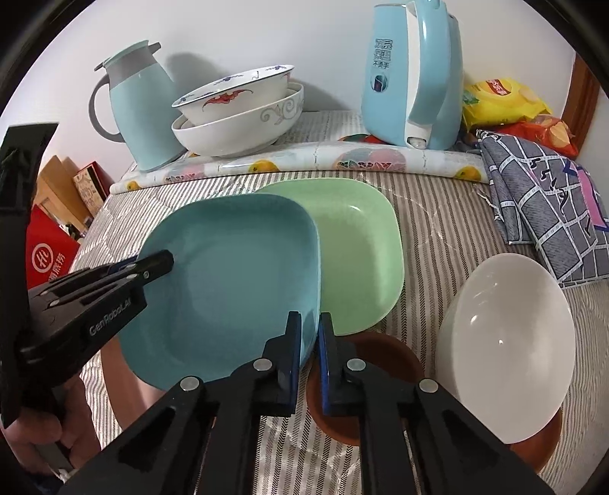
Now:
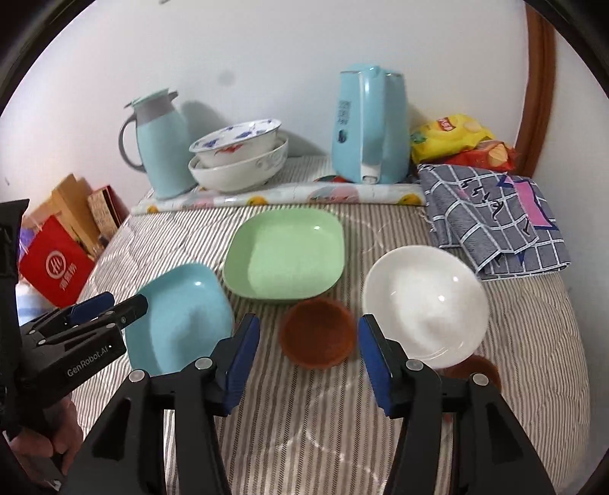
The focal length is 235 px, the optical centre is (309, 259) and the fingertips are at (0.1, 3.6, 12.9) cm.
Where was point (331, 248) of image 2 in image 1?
[380, 240]
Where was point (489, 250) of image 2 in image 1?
[572, 260]
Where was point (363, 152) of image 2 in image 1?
[414, 104]
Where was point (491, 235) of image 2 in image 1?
[571, 239]
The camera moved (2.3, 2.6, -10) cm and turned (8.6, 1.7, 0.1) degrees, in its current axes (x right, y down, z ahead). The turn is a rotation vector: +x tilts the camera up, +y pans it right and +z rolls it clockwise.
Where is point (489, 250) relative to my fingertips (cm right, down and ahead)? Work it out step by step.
In image 1: (572, 260)
Lens distortion: too large to triangulate
Depth by eye: about 21.1 cm
Right of the camera: about 20.6 cm
Down from the camera: about -1.0 cm
From the fingertips = (right, down, depth) - fingertips = (20.6, -1.0, 21.1) - (0.1, 3.6, 12.9) = (20.5, -4.6, 8.2) cm
Between the fingers? no
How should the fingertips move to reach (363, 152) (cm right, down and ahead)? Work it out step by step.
In image 1: (414, 104)
Lens distortion: too large to triangulate
Depth by eye: about 30.0 cm
Right of the camera: about 7.6 cm
Down from the camera: about -15.1 cm
From the fingertips = (right, down, depth) - fingertips = (7.6, -15.1, 30.0) - (0.1, 3.6, 12.9) = (7.5, -18.7, 17.1) cm
Between the fingers? no
